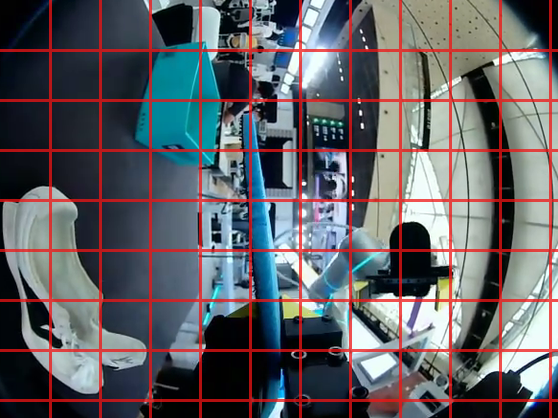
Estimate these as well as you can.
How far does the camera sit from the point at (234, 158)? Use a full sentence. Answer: The depth of the point at (234, 158) is 7.7 ft.
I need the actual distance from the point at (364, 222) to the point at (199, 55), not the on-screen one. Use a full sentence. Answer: The segment joining the point at (364, 222) and the point at (199, 55) has a length of 21.0 ft.
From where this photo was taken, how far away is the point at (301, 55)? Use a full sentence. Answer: Measured from the camera, the point at (301, 55) is 17.2 ft away.
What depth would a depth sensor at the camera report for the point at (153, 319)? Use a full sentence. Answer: From the viewpoint of this photo, the point at (153, 319) is 1.4 ft away.
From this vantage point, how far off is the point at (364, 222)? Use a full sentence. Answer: From where the picture was taken, the point at (364, 222) is about 19.8 ft away.
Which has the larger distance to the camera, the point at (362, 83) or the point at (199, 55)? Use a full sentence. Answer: Of the two, the point at (362, 83) and the point at (199, 55), the farther is the point at (362, 83).
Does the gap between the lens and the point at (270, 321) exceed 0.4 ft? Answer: no
